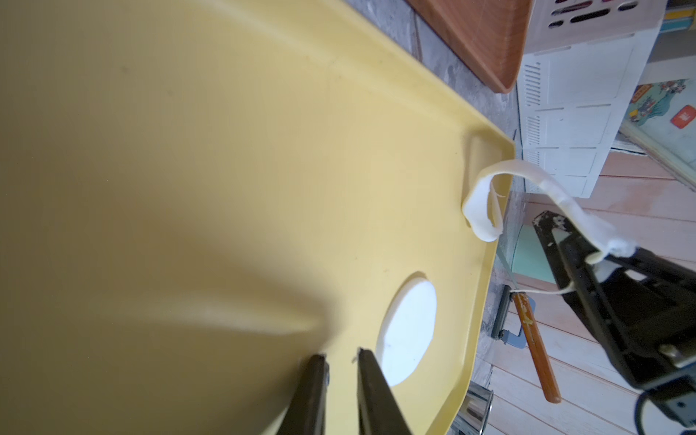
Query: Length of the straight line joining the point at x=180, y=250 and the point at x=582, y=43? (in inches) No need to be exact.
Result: 12 inches
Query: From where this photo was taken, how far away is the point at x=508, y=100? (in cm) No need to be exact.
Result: 26 centimeters
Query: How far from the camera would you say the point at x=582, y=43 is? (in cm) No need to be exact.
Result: 21 centimeters
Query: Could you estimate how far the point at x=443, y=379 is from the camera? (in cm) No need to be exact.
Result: 24 centimeters
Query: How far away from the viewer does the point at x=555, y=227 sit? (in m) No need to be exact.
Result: 0.21 meters
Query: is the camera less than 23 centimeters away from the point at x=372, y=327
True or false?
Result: true
